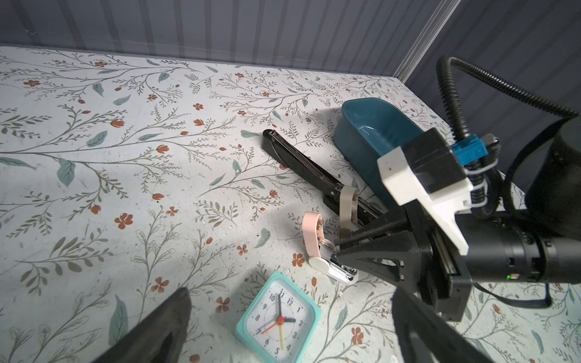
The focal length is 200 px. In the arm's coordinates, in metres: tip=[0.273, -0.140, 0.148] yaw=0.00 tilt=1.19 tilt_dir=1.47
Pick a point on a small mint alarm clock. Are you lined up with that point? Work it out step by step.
Small mint alarm clock: at (278, 321)
Spot straight below the gripper: (255, 333)
Offset right in the picture ~ 0.020 m
Offset up in the picture ~ 0.009 m
Picture right, in the arm's axes = (cos(yaw), sin(yaw)) = (cos(0.00), sin(0.00)) = (1.000, 0.000)
Picture up, in the arm's axes = (-sin(yaw), cos(yaw)) = (0.000, 1.000)
Move = offset right * picture right + offset up * picture up = 0.020 * (1.000, 0.000) + 0.009 * (0.000, 1.000) = (0.020, 0.009) m
Goal = tip + move = (0.273, -0.140) + (0.020, 0.009) = (0.293, -0.131) m
Length of the move = sqrt(0.020**2 + 0.009**2) = 0.022 m
Lined up (within 0.02 m)? 0.022 >= 0.02, so no
